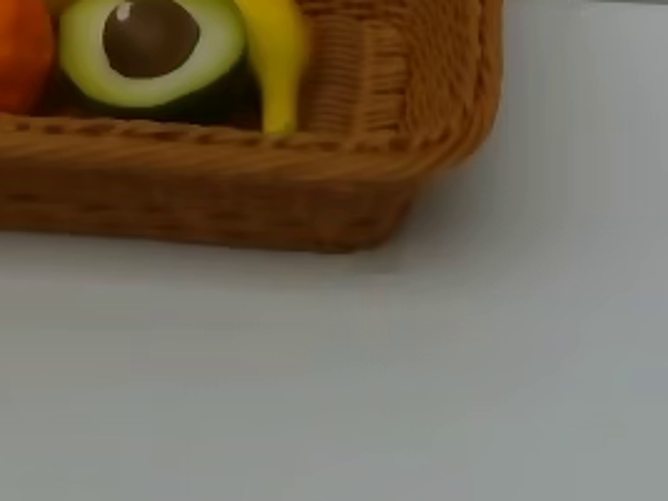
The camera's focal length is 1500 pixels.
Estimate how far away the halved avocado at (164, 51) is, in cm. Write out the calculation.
Physical span ≈ 7.3 cm
Endpoints: (58, 51), (245, 51)
Span in pixels = 245 − 58 = 187 px
Depth = focal length × physical span ÷ span in pixels = 1500 × 7.3 ÷ 187 = 58.6 cm
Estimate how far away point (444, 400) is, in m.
0.512
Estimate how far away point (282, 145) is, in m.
0.504
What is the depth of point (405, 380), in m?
0.519
